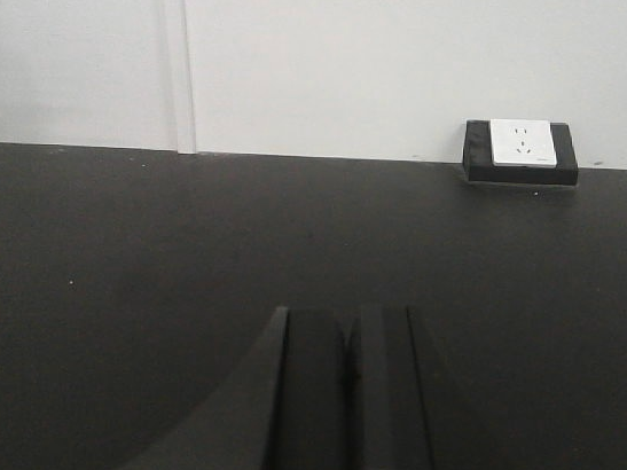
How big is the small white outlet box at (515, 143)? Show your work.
Actual span ≈ 8.5 cm
Opposite edges: (491, 143), (553, 143)
Apparent span = 553 − 491 = 62 px
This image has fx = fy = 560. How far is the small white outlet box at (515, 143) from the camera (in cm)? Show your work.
Distance = focal length × actual span / apparent span = 560 × 8.5 / 62 = 76.8 cm
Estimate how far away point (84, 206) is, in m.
0.653
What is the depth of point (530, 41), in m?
0.785
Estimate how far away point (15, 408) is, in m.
0.349
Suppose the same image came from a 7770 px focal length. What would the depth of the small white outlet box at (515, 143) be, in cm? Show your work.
Distance = focal length × actual span / apparent span = 7770 × 8.5 / 62 = 1065.2 cm
